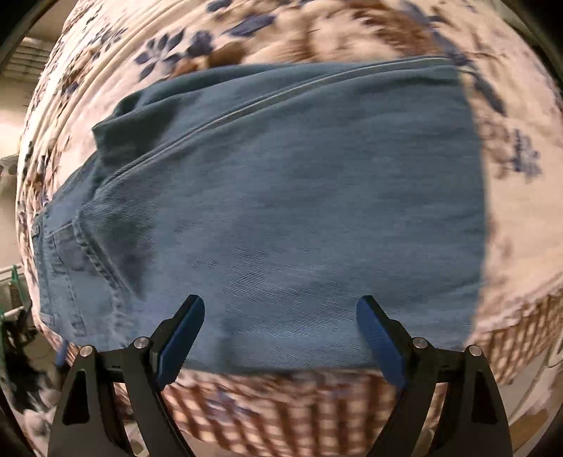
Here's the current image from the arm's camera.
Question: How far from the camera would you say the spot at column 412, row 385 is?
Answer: Seen from the camera, the spot at column 412, row 385 lies at a depth of 45 millimetres.

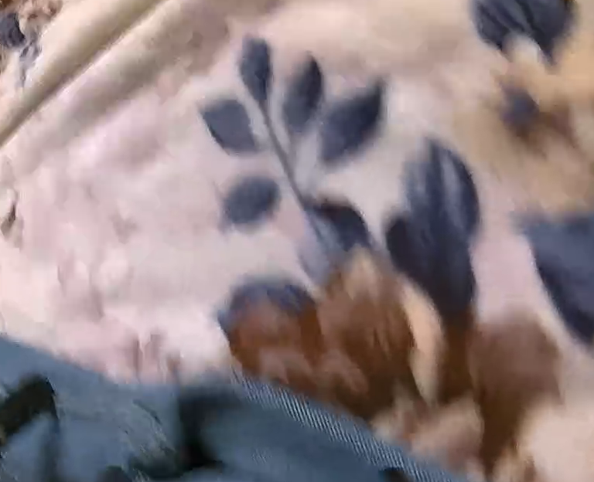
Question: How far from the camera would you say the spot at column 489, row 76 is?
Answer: Seen from the camera, the spot at column 489, row 76 lies at a depth of 113 millimetres.

